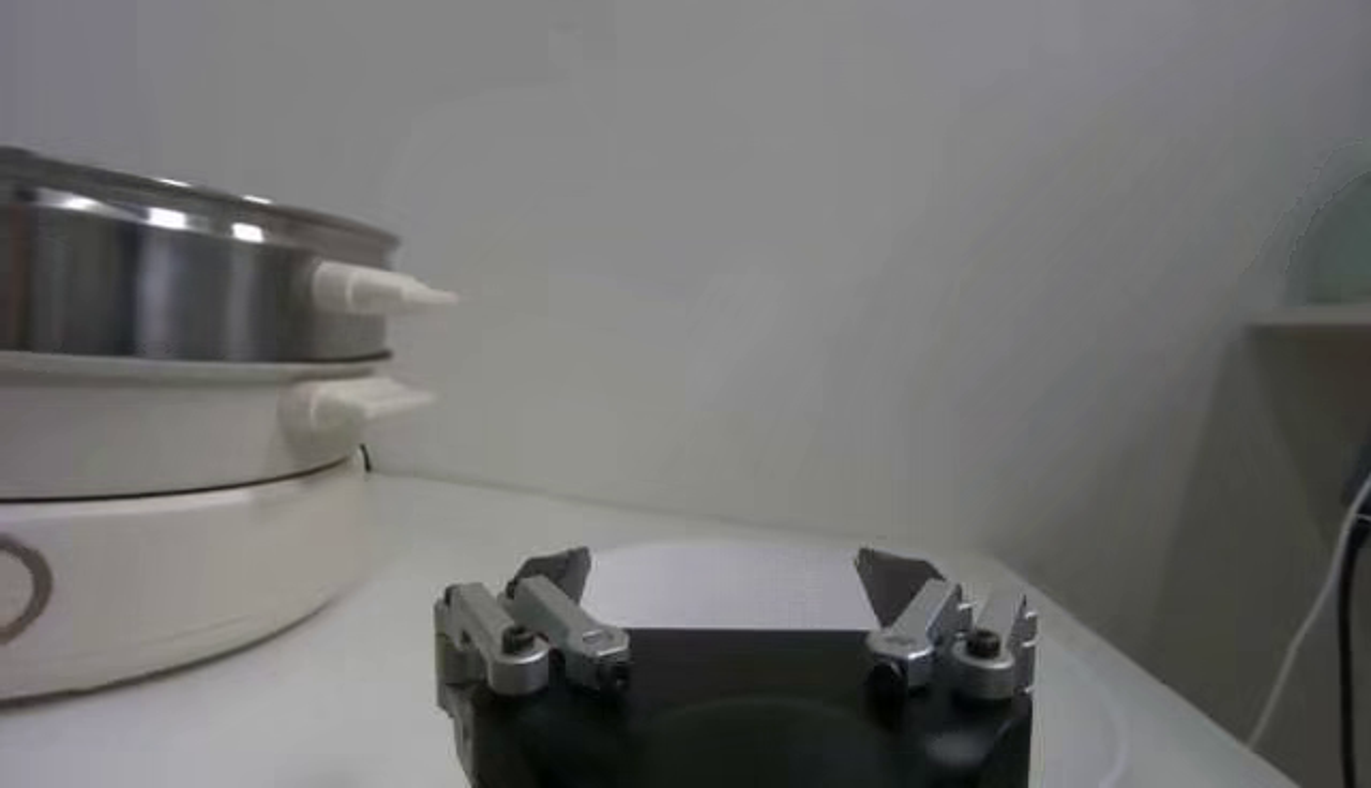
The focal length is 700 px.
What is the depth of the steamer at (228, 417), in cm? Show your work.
Physical size ~ 21.8 cm
Edge pixels: (228, 193), (228, 652)
Size in pixels = 652 - 193 = 459 px
Depth = focal length * physical size / size in pixels = 700 * 21.8 / 459 = 33.2 cm
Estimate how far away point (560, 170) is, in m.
0.690
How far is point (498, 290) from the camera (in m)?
0.704
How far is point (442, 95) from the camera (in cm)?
67.9
